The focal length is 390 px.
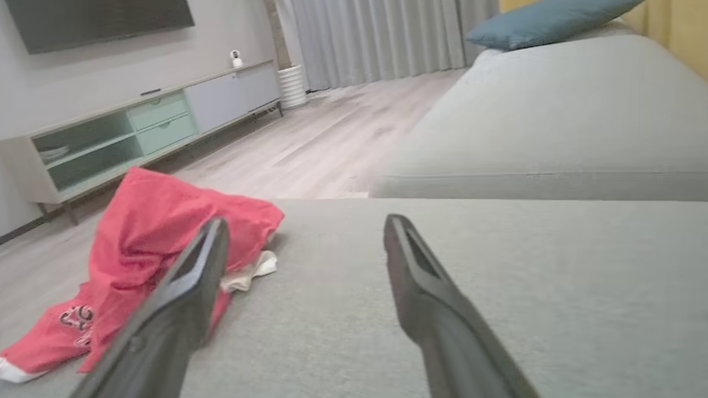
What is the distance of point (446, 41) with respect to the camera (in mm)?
3652

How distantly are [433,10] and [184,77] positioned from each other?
7.479 feet

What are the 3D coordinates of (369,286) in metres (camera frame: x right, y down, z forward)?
(0.012, 0.074, 0.331)

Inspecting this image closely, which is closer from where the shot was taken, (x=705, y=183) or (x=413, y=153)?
(x=705, y=183)

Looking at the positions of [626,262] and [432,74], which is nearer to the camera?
[626,262]

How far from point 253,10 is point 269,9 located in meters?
0.149

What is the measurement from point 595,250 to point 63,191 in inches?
88.89

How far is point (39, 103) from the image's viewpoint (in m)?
1.926

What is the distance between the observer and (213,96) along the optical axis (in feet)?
8.673

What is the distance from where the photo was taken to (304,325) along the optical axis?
30.3cm

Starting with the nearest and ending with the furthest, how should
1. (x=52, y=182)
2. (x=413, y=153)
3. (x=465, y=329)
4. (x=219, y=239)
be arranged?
(x=465, y=329), (x=219, y=239), (x=413, y=153), (x=52, y=182)

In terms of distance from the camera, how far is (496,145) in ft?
2.151

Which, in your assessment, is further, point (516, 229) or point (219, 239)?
point (516, 229)

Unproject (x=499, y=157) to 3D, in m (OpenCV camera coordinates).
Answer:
(0.223, -0.065, 0.632)

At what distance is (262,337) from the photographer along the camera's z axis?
29.9 centimetres

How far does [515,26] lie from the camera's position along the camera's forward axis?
1578mm

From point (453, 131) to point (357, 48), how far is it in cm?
355.9

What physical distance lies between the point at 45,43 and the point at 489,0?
3.310 metres

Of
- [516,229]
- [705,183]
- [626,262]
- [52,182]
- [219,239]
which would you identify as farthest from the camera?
[52,182]

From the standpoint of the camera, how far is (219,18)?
3111 mm

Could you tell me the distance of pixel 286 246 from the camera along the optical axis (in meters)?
0.426

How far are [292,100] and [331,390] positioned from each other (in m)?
3.594

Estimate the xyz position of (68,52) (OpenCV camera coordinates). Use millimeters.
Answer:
(-1680, -871, 2057)
